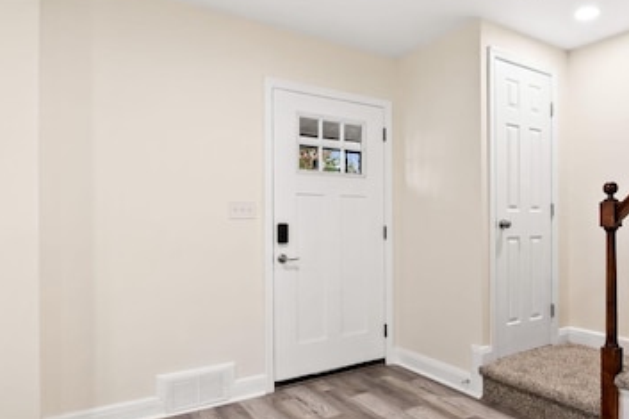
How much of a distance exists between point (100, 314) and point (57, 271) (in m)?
0.32

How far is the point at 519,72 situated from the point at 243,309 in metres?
2.62

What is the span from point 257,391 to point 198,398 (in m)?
0.39

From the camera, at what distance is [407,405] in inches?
113

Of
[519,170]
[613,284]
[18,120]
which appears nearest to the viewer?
[613,284]

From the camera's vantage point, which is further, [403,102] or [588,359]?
[403,102]

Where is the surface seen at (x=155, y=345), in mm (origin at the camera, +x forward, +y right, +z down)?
(3105, -929, 853)

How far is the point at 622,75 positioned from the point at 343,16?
210 centimetres

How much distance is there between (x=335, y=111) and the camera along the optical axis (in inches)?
146

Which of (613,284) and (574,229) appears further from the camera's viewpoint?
(574,229)

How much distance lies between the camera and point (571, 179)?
11.3 ft

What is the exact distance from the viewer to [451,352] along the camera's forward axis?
10.5 feet

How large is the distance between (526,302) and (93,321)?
9.29 feet

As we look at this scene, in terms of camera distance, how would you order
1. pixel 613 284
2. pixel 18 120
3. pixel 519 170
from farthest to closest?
1. pixel 519 170
2. pixel 18 120
3. pixel 613 284

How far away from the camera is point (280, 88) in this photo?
3.53 m

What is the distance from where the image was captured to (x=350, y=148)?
3.79m

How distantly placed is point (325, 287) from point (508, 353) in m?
1.47

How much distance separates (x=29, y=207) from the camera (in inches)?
106

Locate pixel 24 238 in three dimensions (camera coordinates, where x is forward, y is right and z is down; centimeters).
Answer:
(268, -138, 16)

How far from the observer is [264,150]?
345 cm

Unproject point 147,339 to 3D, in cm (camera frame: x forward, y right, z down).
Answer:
(309, -97, 81)

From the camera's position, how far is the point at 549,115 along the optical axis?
3.39m

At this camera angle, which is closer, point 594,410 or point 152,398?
point 594,410
